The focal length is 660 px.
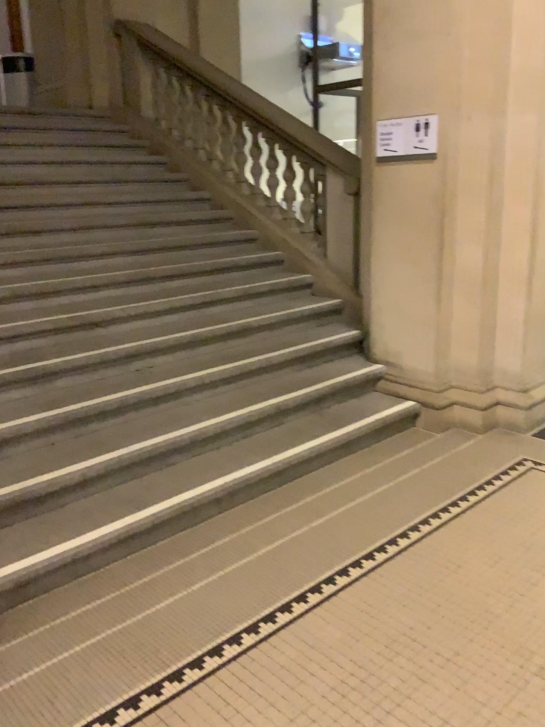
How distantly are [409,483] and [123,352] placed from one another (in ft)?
5.65

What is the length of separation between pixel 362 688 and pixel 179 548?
1041 millimetres

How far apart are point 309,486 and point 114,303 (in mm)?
1714

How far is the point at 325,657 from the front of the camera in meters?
2.16

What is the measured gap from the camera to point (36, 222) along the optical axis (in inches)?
179

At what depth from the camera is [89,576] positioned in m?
2.60

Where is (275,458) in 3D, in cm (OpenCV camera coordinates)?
(2, 48, 334)

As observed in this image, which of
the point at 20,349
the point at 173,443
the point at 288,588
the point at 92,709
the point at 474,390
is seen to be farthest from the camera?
the point at 474,390

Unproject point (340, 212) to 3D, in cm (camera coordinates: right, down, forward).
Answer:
(51, -112, 487)

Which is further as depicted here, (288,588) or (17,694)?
(288,588)

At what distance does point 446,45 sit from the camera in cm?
356

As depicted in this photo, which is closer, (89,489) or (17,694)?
(17,694)

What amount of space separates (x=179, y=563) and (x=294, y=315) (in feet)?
7.49

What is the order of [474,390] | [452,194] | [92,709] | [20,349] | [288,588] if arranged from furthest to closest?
1. [474,390]
2. [452,194]
3. [20,349]
4. [288,588]
5. [92,709]

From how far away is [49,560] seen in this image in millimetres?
2516

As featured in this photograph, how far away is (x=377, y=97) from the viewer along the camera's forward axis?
3895mm

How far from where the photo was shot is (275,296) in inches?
185

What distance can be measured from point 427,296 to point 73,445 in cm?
219

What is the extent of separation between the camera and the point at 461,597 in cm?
244

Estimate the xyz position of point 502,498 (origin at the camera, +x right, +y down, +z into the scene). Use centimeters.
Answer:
(109, 64, 317)

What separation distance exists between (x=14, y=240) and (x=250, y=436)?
83.0 inches

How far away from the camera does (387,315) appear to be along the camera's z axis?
4.19 meters
